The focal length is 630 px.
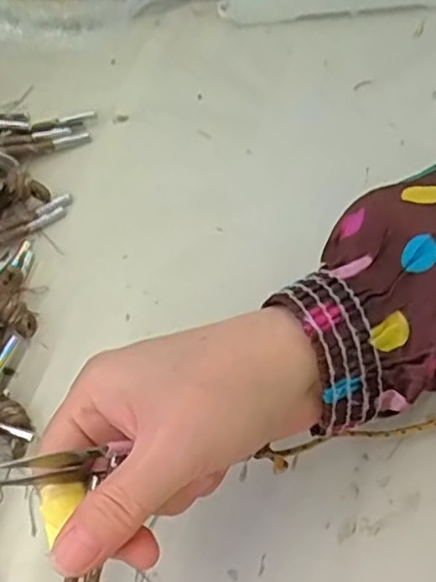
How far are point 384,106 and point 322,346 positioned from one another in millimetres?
263

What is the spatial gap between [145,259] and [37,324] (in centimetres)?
7.1

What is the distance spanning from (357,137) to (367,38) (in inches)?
3.40

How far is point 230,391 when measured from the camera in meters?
0.213

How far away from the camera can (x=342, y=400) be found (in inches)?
9.12

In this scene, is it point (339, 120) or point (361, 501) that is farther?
point (339, 120)

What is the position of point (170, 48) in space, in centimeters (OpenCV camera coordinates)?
(-3.3, -17.1, 47.0)

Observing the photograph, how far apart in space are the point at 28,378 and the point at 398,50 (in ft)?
1.083

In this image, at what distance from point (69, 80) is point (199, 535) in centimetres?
32.3

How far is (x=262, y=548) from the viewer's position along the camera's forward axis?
10.82 inches

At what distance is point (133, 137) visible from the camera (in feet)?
1.416

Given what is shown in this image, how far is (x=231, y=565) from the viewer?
27.2 cm

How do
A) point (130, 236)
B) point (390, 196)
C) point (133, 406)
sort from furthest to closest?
point (130, 236) > point (390, 196) > point (133, 406)

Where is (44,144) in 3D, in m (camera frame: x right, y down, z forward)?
(-0.108, -0.091, 0.417)

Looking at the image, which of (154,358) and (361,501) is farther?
(361,501)

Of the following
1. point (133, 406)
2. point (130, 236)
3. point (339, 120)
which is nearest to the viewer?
point (133, 406)

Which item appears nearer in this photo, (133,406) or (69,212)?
(133,406)

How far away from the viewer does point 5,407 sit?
313 millimetres

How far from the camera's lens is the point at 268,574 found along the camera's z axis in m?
0.269

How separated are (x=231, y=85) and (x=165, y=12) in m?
0.089

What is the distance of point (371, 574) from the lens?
0.265 m

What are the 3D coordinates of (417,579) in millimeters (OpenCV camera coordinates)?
(87, 126, 261)

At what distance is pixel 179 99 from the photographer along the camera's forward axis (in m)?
0.443
